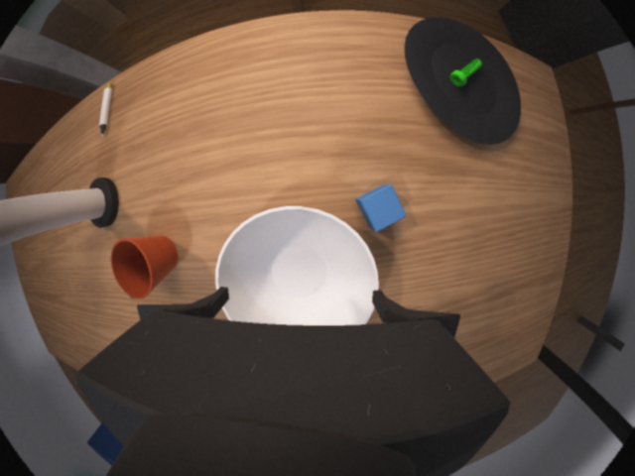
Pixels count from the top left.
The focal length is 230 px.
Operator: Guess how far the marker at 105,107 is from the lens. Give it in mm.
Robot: The distance between the lens and the marker at 105,107 is 240 millimeters.
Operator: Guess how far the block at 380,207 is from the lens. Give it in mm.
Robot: The distance between the lens and the block at 380,207 is 251 millimeters.
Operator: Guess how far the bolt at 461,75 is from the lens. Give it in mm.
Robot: The distance between the lens and the bolt at 461,75 is 224 millimeters.
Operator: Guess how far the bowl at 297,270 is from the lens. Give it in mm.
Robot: The distance between the lens and the bowl at 297,270 is 306 millimeters.
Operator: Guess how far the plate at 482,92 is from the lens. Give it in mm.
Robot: The distance between the lens and the plate at 482,92 is 249 millimeters.
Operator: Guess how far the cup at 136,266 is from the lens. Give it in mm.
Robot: The distance between the lens and the cup at 136,266 is 270 millimeters.
